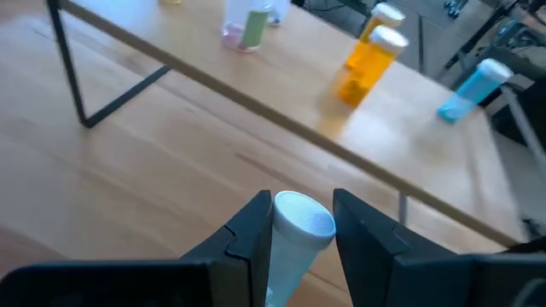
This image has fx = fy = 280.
the white-capped blue bottle located at column 491, row 73 physical width	1.0 inches
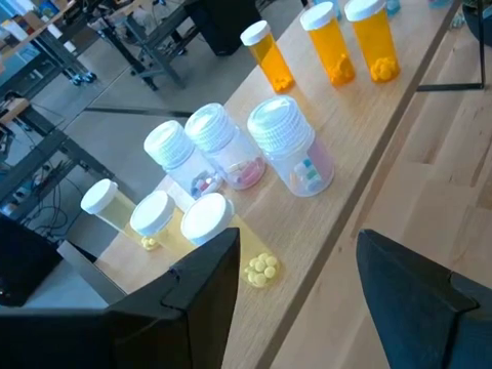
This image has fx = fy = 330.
the white ribbed cap located at column 168, row 147 physical width	1.2 inches
